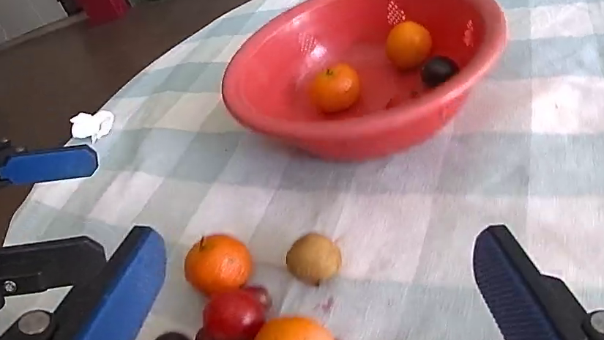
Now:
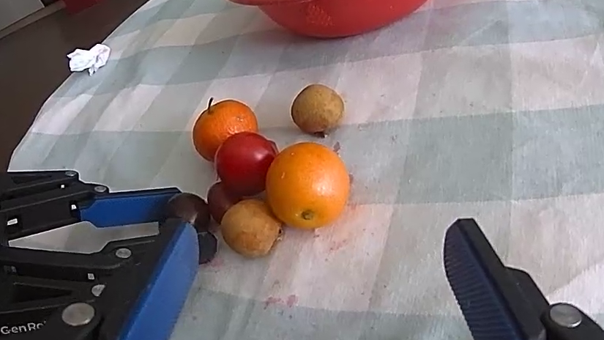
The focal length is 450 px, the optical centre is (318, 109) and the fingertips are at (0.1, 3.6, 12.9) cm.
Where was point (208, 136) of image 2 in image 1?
[199, 276]
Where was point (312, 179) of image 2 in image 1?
out of view
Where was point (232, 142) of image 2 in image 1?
[221, 298]
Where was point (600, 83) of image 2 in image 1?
out of view
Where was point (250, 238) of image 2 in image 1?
out of view
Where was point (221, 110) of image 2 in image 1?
[214, 248]
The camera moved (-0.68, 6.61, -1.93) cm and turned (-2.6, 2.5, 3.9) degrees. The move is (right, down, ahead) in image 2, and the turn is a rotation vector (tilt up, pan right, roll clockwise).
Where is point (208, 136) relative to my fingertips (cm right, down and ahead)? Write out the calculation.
In image 1: (199, 276)
Lens distortion: too large to triangulate
Estimated depth ~ 23.9 cm
Right of the camera ~ -6.0 cm
Down from the camera ~ 1.4 cm
From the fingertips = (right, down, depth) - fingertips = (-6.0, 1.4, 23.9) - (0.1, 3.6, 12.9) = (-6.1, -2.2, 11.0) cm
Is that point where the fingertips would close? no
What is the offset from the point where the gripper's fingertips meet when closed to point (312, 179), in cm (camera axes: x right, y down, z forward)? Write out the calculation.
In image 1: out of view, so can't triangulate
Estimated depth ~ 18.4 cm
Right of the camera = (x - centre x) * depth / focal length = (312 - 318) * 18.4 / 450 = -0.2 cm
Down from the camera = (y - centre y) * depth / focal length = (179 - 109) * 18.4 / 450 = 2.9 cm
From the fingertips = (right, down, depth) - fingertips = (-0.2, 2.9, 18.4) - (0.1, 3.6, 12.9) = (-0.3, -0.7, 5.5) cm
Is that point where the fingertips would close? no
